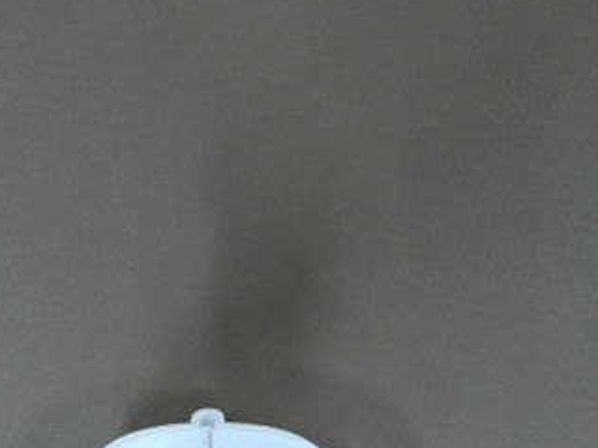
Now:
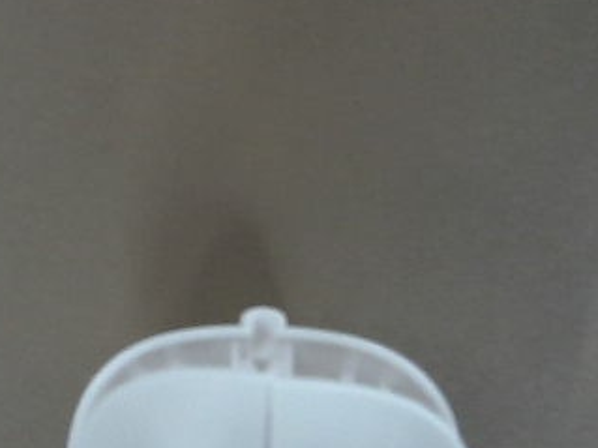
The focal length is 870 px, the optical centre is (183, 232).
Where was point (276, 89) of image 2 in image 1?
[408, 295]
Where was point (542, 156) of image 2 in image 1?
out of view
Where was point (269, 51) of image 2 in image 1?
[403, 267]
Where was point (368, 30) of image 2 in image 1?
[484, 254]
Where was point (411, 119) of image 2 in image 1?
[518, 322]
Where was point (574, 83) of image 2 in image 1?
out of view
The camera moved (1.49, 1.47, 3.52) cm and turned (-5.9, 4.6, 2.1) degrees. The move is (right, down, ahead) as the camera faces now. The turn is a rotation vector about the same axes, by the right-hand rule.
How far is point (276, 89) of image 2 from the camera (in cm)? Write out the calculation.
Same point in image 1: (408, 295)
Lens distortion: small
With the camera's turn undone = (408, 295) rotated by (5.9, -4.6, -2.1) degrees = (335, 198)
Shift in y = 198 - 89 = 109 px
Pixels from centre = 198 - 232 = -34 px
Depth = (focal length * move down - pixels from centre * move ahead) / shift = (870 * 1.47 - (-34) * 3.52) / 109 = (1278.9 - (-119.68)) / 109 = 1398.58 / 109 = 12.8 cm
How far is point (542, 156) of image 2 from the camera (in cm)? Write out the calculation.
Same point in image 1: out of view, so can't triangulate
Estimated depth: about 13.3 cm
